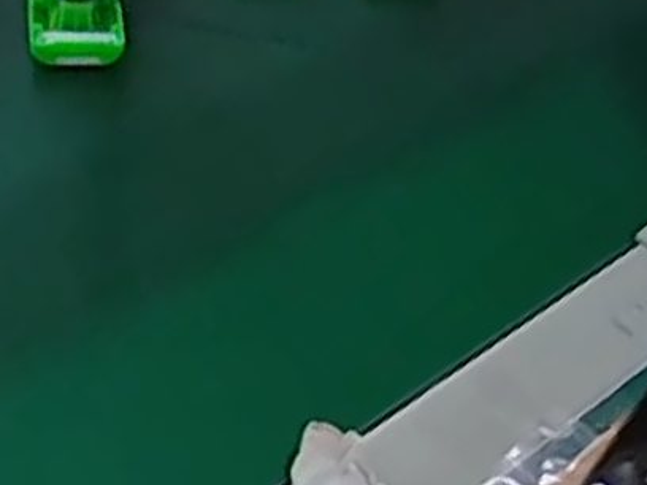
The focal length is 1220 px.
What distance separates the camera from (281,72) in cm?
59.7

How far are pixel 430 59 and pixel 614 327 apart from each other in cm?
20.1

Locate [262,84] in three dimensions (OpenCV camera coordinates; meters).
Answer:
(-0.030, -0.077, 0.595)

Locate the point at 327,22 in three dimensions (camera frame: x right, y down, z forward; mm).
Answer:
(2, -112, 622)

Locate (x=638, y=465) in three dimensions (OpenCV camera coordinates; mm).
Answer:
(83, 59, 336)

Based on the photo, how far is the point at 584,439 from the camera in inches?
17.79

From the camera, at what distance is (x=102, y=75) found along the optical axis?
0.56 m

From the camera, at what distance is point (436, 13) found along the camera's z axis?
2.156 feet

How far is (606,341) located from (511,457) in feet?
0.22

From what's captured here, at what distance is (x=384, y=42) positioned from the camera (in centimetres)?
63.3

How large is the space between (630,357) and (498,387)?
0.06m

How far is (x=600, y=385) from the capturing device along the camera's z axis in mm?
468

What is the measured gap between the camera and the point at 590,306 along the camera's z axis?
19.35 inches

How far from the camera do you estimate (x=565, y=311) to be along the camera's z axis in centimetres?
48.7

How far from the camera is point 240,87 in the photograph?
59.3cm
